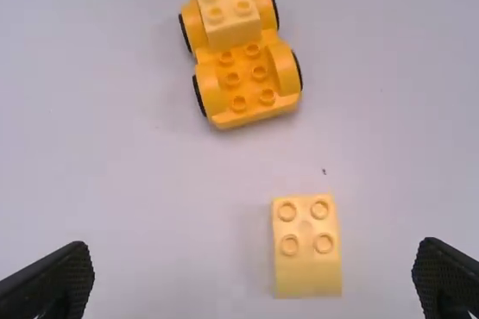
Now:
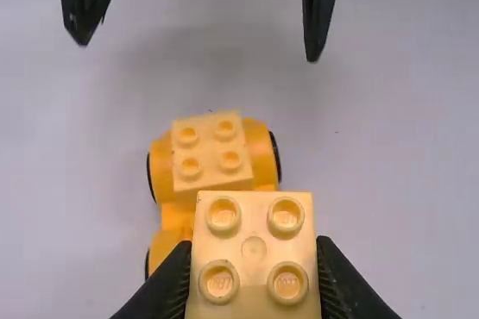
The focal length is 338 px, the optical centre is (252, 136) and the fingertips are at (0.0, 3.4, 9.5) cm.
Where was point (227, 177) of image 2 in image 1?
[241, 18]
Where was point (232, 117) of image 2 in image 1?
out of view
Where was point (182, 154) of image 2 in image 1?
[208, 6]
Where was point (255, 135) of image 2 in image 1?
out of view
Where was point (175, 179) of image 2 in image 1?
[206, 25]
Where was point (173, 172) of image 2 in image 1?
[203, 20]
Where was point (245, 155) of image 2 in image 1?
[253, 4]
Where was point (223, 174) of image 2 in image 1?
[239, 17]
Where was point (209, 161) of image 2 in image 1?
[228, 9]
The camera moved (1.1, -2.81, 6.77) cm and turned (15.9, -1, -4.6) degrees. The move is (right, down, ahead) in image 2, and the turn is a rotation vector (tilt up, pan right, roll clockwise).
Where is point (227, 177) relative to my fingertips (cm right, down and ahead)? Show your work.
Same point in image 1: (241, 18)
Lens distortion: small
Corrected for the turn = (241, 18) rotated by (-15.9, 1, 4.6) degrees = (253, 116)
Shift in y = 116 - 177 = -61 px
Pixels from centre = 116 - 136 = -20 px
Depth = (focal length * move down - pixels from centre * move ahead) / shift = (338 * (-2.81) - (-20) * 6.77) / (-61) = (-949.78 - (-135.4)) / (-61) = -814.38 / (-61) = 13.4 cm
Right of the camera = (x - centre x) * depth / focal length = (227 - 252) * 13.4 / 338 = -1.0 cm
Down from the camera = (y - centre y) * depth / focal length = (177 - 136) * 13.4 / 338 = 1.6 cm
Offset = (right, down, depth) - fingertips = (-1.0, 1.6, 13.4) - (0.0, 3.4, 9.5) = (-1.0, -1.8, 3.9) cm
Between the fingers? no
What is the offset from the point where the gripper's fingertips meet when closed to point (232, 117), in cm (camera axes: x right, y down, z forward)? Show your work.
Same point in image 1: out of view, so can't triangulate
Estimated depth ~ 15.2 cm
Right of the camera = (x - centre x) * depth / focal length = (232 - 252) * 15.2 / 338 = -0.9 cm
Down from the camera = (y - centre y) * depth / focal length = (117 - 136) * 15.2 / 338 = -0.9 cm
Offset = (right, down, depth) - fingertips = (-0.9, -0.9, 15.2) - (0.0, 3.4, 9.5) = (-0.9, -4.3, 5.7) cm
Between the fingers? no
